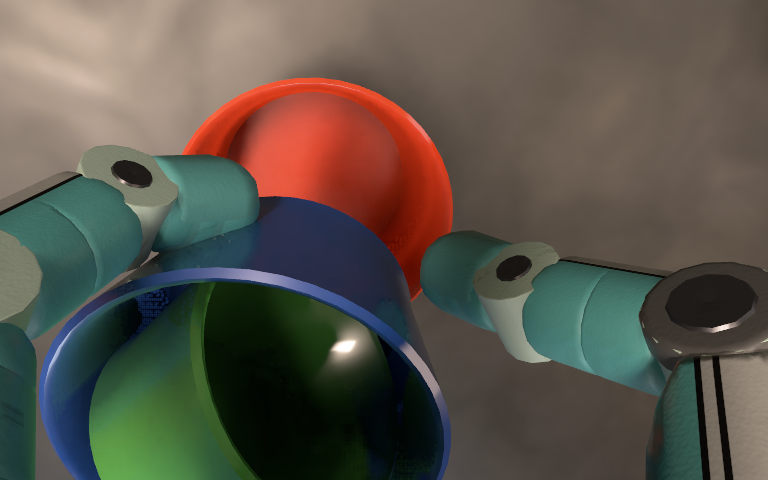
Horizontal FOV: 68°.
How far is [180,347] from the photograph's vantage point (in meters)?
0.095

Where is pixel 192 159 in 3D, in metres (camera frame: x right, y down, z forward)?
(-0.037, -0.015, 0.108)

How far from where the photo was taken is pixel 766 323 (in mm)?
67

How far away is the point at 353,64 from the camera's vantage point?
9.01 inches

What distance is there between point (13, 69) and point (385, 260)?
0.588 feet

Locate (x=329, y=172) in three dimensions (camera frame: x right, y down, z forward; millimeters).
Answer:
(-24, -29, 243)

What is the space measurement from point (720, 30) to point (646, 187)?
0.237 feet

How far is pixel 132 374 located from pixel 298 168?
0.146 m

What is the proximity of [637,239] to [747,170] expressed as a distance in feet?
0.194

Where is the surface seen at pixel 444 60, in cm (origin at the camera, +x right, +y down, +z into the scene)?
(2.5, -7.4, 23.2)

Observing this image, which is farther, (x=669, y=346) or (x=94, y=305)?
(x=94, y=305)

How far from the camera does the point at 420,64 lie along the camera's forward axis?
0.761 ft

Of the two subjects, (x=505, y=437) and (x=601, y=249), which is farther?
(x=505, y=437)

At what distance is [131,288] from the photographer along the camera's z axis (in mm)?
94

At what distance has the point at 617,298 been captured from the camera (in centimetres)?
8.3

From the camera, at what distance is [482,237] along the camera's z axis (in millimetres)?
116

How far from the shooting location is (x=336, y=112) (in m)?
0.233

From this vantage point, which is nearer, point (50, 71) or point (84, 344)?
point (84, 344)

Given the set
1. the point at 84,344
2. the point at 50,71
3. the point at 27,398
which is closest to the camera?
the point at 27,398

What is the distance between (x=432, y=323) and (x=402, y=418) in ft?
0.499

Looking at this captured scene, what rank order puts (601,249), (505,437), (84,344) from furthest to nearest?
(505,437), (601,249), (84,344)

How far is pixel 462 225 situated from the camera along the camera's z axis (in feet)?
0.866

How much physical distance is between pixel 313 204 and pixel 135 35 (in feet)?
0.439
